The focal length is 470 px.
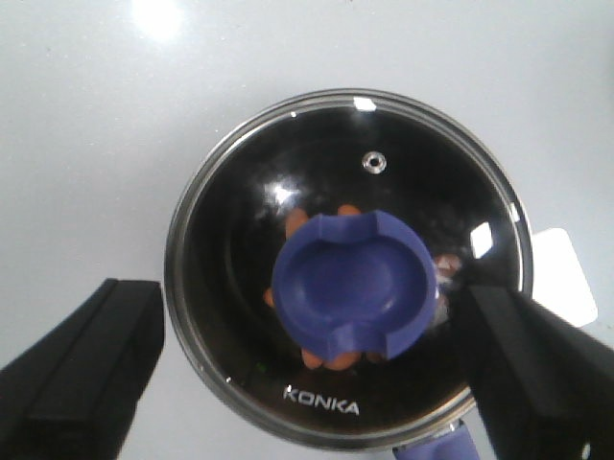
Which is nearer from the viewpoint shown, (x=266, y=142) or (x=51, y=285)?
(x=266, y=142)

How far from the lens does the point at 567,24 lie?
0.992 ft

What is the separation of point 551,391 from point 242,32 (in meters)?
0.285

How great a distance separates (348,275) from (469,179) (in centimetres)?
8.0

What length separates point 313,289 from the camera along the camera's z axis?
171mm

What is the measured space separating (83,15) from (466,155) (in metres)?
0.259

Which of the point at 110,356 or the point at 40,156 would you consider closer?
the point at 110,356

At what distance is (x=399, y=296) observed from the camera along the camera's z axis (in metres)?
0.173

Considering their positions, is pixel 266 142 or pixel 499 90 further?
pixel 499 90

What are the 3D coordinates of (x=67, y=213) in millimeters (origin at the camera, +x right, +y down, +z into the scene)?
(-158, 3, 312)

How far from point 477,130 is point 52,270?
0.292 m

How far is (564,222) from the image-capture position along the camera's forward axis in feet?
0.992

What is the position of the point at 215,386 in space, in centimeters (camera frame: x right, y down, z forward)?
(-4.3, 8.3, 22.1)

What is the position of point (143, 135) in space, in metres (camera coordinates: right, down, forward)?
(-0.108, -0.048, 0.310)

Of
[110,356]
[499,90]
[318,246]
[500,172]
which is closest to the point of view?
[110,356]

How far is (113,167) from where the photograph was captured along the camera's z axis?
31.1 cm

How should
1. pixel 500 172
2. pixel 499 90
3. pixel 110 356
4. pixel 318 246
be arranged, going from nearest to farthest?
1. pixel 110 356
2. pixel 318 246
3. pixel 500 172
4. pixel 499 90

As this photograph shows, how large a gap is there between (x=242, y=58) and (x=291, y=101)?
10.7 centimetres

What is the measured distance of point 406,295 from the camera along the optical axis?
173 mm

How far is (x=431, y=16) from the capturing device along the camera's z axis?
30.4 cm

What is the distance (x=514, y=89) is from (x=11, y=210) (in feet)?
1.105

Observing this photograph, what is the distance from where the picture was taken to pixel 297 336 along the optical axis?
0.170 meters

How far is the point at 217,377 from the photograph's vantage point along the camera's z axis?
0.221 metres
